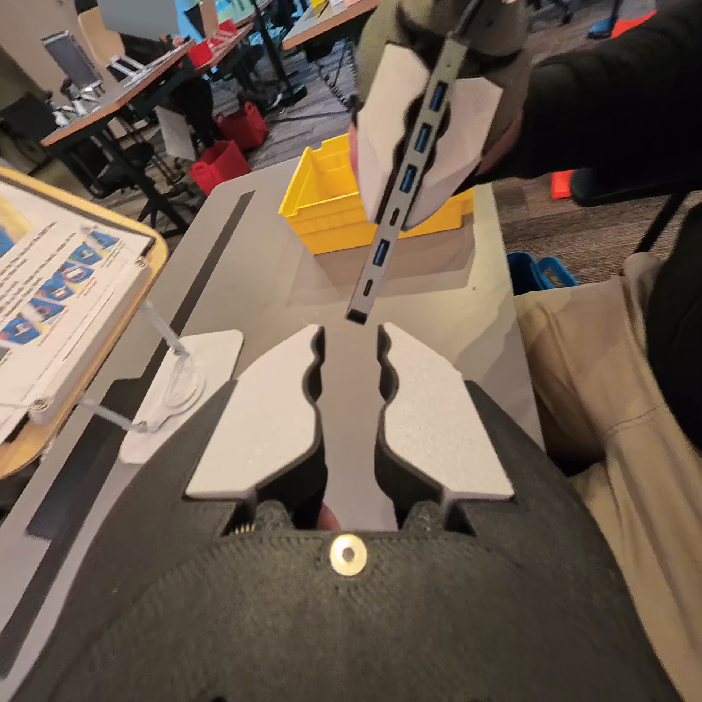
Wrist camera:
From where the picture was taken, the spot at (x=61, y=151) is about 206.8 cm away.
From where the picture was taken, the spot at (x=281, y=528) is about 5.6 cm away.
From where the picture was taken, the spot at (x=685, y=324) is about 24.2 cm away.
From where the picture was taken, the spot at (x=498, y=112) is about 15.3 cm away.
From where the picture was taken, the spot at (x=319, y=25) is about 134.5 cm away.
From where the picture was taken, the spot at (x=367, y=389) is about 37.3 cm away.
